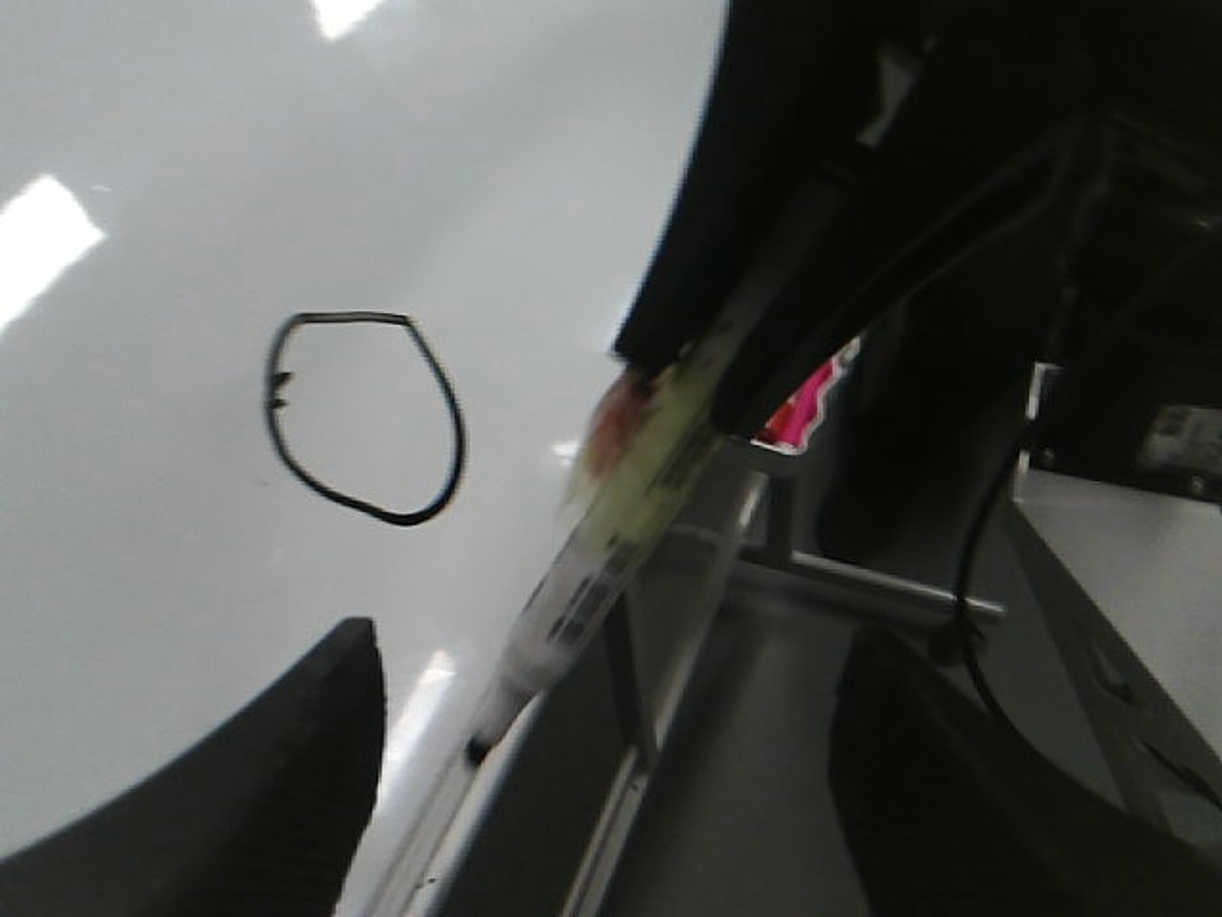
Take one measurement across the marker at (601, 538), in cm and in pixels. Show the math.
Actual size ≈ 1.5 cm
Edges: (577, 523), (640, 563)
Apparent size = √((640 - 577)² + (563 - 523)²) = 75 px
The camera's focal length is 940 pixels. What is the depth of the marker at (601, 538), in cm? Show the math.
Distance = focal length · actual size / apparent size = 940 · 1.5 / 75 = 18.8 cm
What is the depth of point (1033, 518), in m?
0.49
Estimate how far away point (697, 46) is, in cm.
53.8
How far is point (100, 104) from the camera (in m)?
0.32
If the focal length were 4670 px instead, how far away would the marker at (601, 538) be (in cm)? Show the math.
Distance = focal length · actual size / apparent size = 4670 · 1.5 / 75 = 93.4 cm
